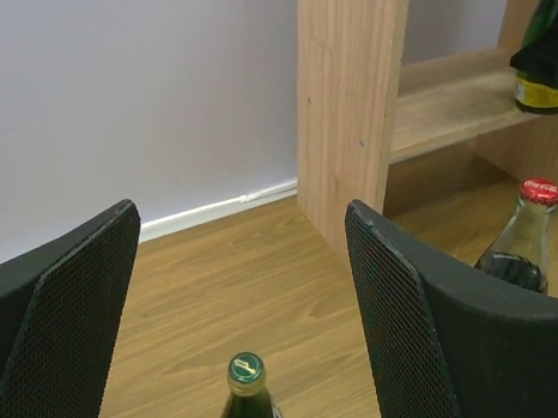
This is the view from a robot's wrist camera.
Moving straight along its axis, the tool tip reaches the level of the red cap at pixel [537, 189] after 5 inches.
Taken left-right from the claw, the red cap at pixel [537, 189] is located 8 inches to the right.
